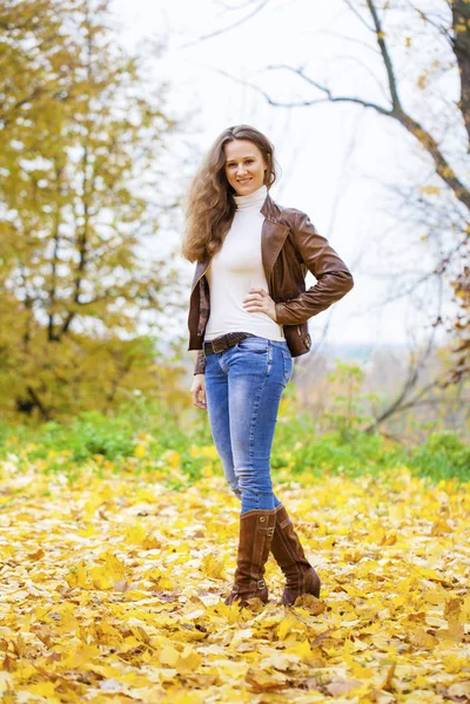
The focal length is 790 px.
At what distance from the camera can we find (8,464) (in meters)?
7.51

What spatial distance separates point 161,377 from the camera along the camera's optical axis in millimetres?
12188

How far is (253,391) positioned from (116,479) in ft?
13.2

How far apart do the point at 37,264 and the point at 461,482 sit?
7.81 meters

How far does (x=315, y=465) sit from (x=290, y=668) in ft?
16.5

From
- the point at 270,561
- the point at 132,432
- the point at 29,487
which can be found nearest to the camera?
the point at 270,561

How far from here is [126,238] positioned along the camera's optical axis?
12.7 metres

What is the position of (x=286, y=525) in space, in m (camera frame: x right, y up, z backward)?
(0.22, -0.74, -3.36)

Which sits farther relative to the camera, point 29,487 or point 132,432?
point 132,432

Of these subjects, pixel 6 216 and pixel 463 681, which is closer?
pixel 463 681

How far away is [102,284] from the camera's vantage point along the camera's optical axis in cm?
1277

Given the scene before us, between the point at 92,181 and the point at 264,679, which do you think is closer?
the point at 264,679

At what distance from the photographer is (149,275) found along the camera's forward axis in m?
12.9

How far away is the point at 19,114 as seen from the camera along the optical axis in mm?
10891

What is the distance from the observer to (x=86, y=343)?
42.1 ft

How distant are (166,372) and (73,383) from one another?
1.57 meters

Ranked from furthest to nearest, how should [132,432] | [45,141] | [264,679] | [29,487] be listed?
[45,141] → [132,432] → [29,487] → [264,679]

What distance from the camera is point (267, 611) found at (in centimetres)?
317

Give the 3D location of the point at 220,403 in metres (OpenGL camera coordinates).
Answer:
(-0.06, -0.22, -3.35)

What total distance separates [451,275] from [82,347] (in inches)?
242

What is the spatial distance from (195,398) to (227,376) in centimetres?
40

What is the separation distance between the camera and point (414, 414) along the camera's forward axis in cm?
1173

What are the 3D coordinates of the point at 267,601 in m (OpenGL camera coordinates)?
(0.14, -1.05, -3.33)
